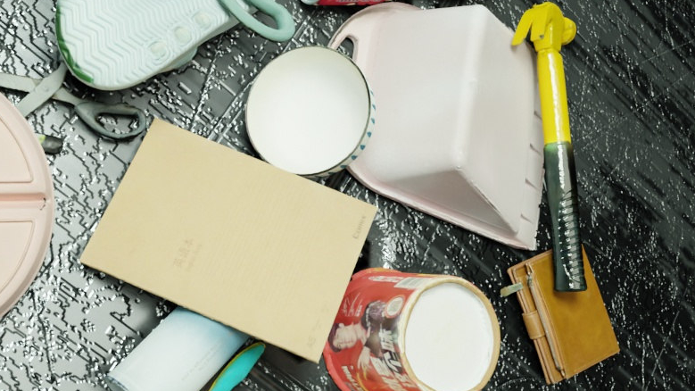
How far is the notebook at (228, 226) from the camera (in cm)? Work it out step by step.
Edge pixels: (115, 190), (347, 284)
Real size ≈ 21.0 cm
Size in pixels = sqrt((347 - 115)^2 + (284 - 190)^2) = 250 px
Focal length ≈ 820 px
Depth = focal length * real size / size in pixels = 820 * 21.0 / 250 = 68.9 cm
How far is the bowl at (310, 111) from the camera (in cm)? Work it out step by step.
Edge pixels: (309, 46), (309, 177)
Real size ≈ 11.9 cm
Size in pixels = 177 - 46 = 131 px
Depth = focal length * real size / size in pixels = 820 * 11.9 / 131 = 74.5 cm
